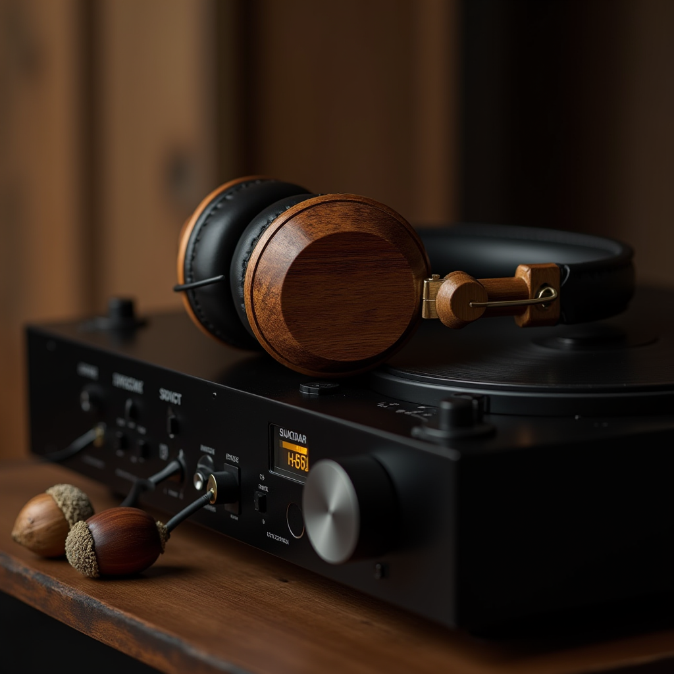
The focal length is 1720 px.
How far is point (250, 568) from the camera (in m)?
0.743
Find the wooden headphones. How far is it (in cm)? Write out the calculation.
Location: (336, 277)
Opposite edges: (180, 260), (622, 307)
Size in pixels = √((622 - 180)² + (307 - 260)²) = 444 px
True size ≈ 17.9 cm
Depth = focal length · true size / size in pixels = 1720 · 17.9 / 444 = 69.3 cm
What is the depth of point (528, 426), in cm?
63.7
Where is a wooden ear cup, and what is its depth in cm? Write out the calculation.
Location: (335, 284)
Opposite edges: (268, 350), (403, 218)
Size in pixels = √((403 - 268)² + (350 - 218)²) = 189 px
True size ≈ 7.6 cm
Depth = focal length · true size / size in pixels = 1720 · 7.6 / 189 = 69.2 cm
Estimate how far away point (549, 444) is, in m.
0.612
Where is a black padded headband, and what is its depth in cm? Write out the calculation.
Location: (534, 246)
Opposite edges: (419, 233), (634, 284)
Size in pixels = √((634 - 419)² + (284 - 233)²) = 221 px
True size ≈ 10.5 cm
Depth = focal length · true size / size in pixels = 1720 · 10.5 / 221 = 81.7 cm
